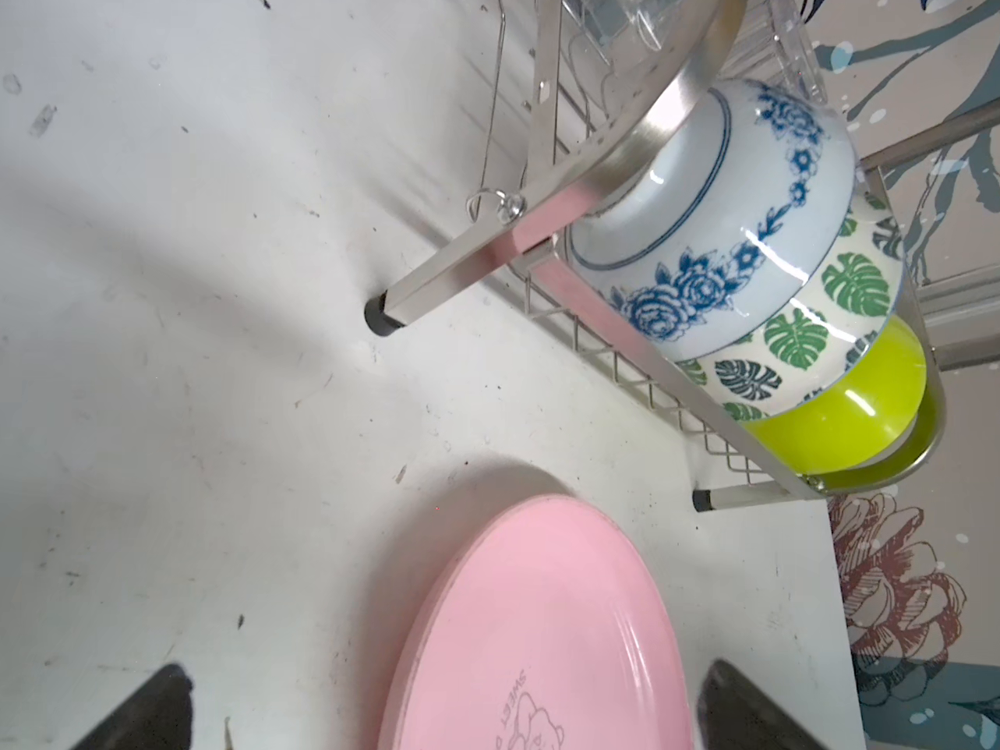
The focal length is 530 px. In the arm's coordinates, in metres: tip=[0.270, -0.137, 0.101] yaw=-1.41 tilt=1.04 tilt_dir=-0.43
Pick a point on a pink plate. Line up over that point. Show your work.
Pink plate: at (536, 748)
Spot straight below the gripper: (226, 648)
Gap right in the picture ≈ 0.143 m
Gap up in the picture ≈ -0.049 m
Picture right, in the arm's axes = (cos(yaw), sin(yaw)) = (cos(-1.41), sin(-1.41)) = (0.160, -0.987)
Picture up, in the arm's axes = (-sin(yaw), cos(yaw)) = (0.987, 0.160)
Move = gap right · picture right + gap up · picture up = 0.143 · (0.160, -0.987) + (-0.049) · (0.987, 0.160) = (-0.025, -0.149) m
Goal = tip + move = (0.270, -0.137) + (-0.025, -0.149) = (0.245, -0.286) m
Distance to move = √((-0.025)² + (-0.149)²) = 0.151 m
Already lined up (within 0.02 m)? 0.151 ≥ 0.02, so no
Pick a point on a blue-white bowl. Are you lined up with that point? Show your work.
Blue-white bowl: at (713, 238)
Spot straight below the gripper: (226, 648)
Gap right in the picture ≈ 0.105 m
Gap up in the picture ≈ 0.122 m
Picture right, in the arm's axes = (cos(yaw), sin(yaw)) = (cos(-1.41), sin(-1.41)) = (0.160, -0.987)
Picture up, in the arm's axes = (-sin(yaw), cos(yaw)) = (0.987, 0.160)
Move = gap right · picture right + gap up · picture up = 0.105 · (0.160, -0.987) + 0.122 · (0.987, 0.160) = (0.137, -0.084) m
Goal = tip + move = (0.270, -0.137) + (0.137, -0.084) = (0.407, -0.221) m
Distance to move = √(0.137² + (-0.084)²) = 0.161 m
Lined up (within 0.02 m)? 0.161 ≥ 0.02, so no
